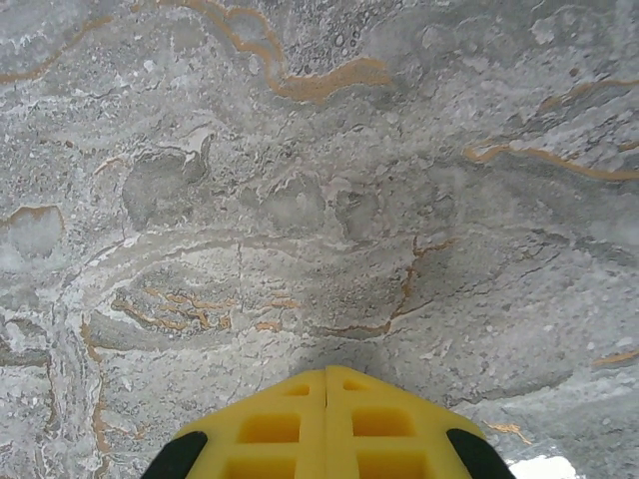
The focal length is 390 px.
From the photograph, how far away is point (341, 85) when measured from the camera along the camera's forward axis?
10.5 centimetres

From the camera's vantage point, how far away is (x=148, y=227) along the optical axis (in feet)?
0.40

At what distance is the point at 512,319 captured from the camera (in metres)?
0.10

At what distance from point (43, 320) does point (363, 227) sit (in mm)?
113

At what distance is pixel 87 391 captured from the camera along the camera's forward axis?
13.1 cm

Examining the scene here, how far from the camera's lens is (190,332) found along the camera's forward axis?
122 mm

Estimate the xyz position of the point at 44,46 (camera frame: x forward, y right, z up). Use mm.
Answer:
(120, -86, 60)

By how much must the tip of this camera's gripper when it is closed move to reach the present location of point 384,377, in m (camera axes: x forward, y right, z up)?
(0.018, 0.017, -0.004)

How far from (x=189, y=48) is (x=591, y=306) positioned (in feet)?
0.43

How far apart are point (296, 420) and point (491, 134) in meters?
0.08

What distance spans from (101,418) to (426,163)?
134 millimetres

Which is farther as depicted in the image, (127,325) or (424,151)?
(127,325)

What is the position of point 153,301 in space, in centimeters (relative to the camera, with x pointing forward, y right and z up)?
(12.3, -5.3, -2.0)

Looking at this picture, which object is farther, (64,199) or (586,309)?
(64,199)

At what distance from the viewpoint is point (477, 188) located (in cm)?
10.2

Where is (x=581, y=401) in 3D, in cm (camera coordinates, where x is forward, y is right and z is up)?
(10.3, 6.9, -4.3)

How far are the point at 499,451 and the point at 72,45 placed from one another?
0.571ft

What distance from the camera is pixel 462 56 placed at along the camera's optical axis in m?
0.10

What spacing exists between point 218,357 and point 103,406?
1.86 inches

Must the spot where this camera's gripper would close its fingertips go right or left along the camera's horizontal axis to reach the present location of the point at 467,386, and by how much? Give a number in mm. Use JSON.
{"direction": "right", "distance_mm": 40}

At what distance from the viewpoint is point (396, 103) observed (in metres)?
0.10

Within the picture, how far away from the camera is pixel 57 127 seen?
123mm

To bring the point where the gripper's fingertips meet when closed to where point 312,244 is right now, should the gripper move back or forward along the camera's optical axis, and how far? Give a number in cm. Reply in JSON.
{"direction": "forward", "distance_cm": 1.8}

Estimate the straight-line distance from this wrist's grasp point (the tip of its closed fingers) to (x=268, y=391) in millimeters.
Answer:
19
